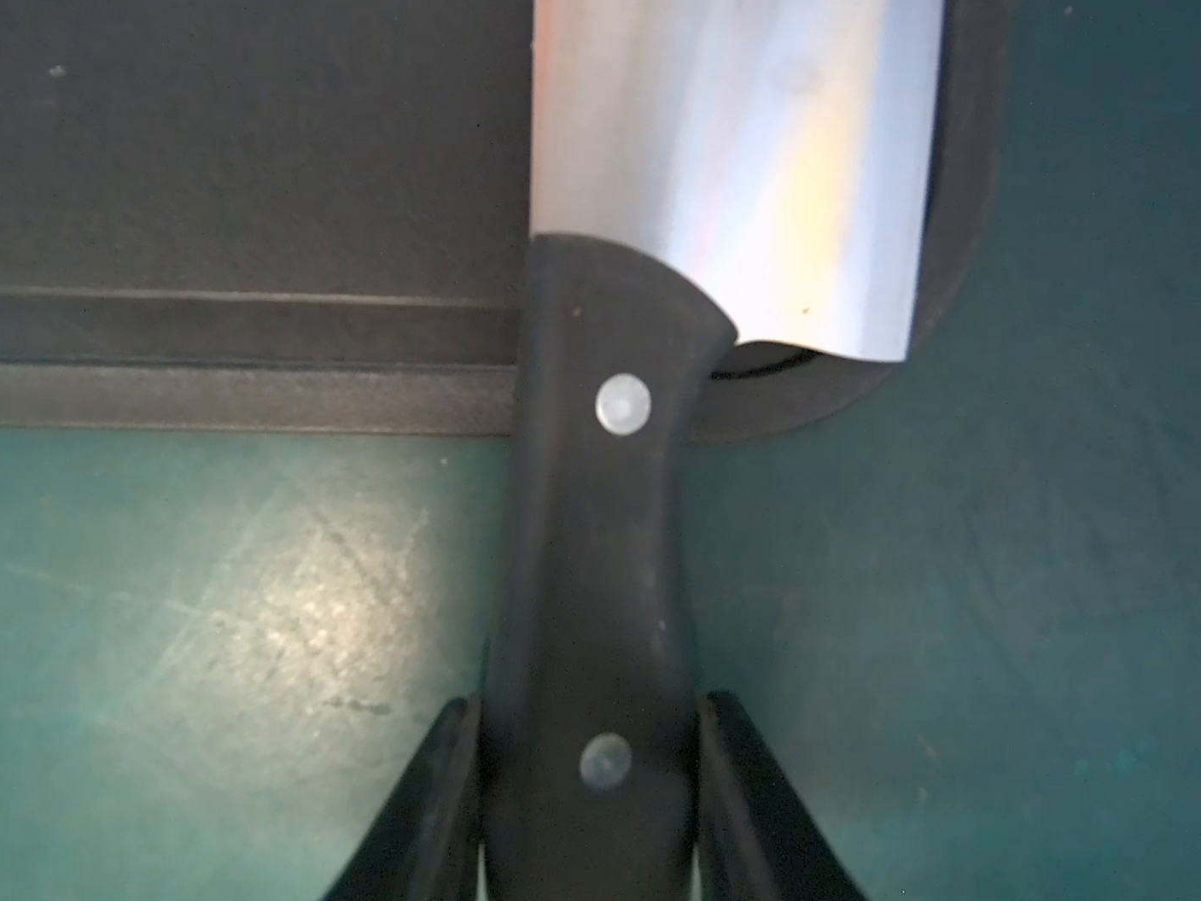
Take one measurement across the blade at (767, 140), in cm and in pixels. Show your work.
Actual span ≈ 6.3 cm
Edges: (534, 136), (931, 143)
Span in pixels = √((931 − 534)² + (143 − 136)²) = 397 px
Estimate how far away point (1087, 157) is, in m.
0.099
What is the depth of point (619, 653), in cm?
7.4
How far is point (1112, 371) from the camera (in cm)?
10.2
